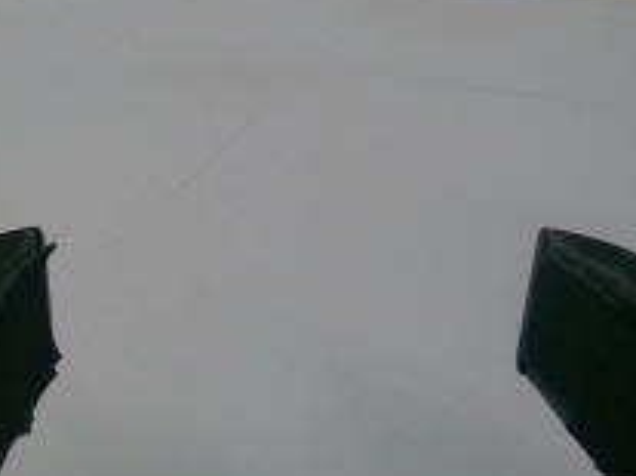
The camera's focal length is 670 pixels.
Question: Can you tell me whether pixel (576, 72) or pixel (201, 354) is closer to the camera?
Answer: pixel (201, 354)

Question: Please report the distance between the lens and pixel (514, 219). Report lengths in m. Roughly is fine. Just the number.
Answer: 0.24

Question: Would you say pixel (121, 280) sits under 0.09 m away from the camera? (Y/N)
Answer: N

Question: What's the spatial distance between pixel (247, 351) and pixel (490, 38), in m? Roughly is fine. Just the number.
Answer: 0.26

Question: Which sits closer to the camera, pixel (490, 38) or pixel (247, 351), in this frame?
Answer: pixel (247, 351)

